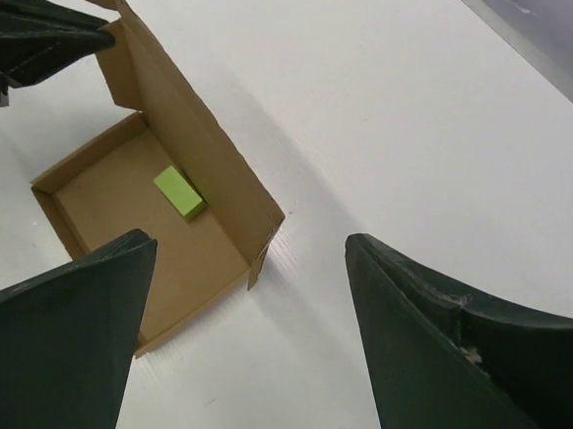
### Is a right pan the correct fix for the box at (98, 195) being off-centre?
no

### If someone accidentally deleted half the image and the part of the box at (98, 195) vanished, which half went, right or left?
left

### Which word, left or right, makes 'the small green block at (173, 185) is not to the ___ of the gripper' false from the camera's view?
left

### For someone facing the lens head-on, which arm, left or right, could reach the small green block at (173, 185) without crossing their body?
right

